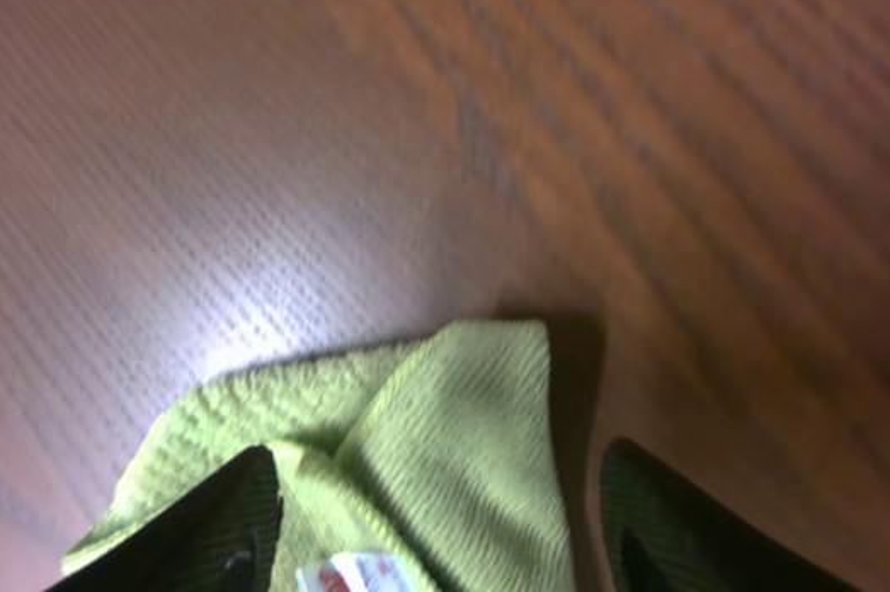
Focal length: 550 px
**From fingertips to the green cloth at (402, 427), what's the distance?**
I estimate 52 mm.

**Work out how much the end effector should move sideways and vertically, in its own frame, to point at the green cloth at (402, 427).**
It's 7 mm left and 25 mm down.

